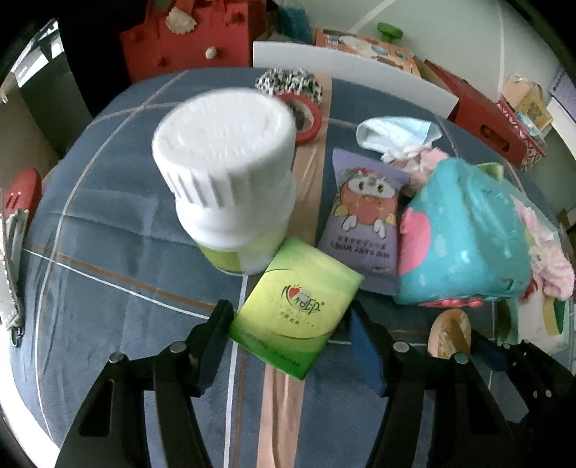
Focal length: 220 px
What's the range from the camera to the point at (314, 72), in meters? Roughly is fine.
0.30 meters
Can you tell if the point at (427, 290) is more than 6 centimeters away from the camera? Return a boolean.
true
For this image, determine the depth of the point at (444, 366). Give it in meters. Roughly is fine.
0.06 meters
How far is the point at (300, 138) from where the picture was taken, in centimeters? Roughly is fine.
18 centimeters
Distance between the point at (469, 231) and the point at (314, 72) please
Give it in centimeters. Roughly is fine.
38 centimeters
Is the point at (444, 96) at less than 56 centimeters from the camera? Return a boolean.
true
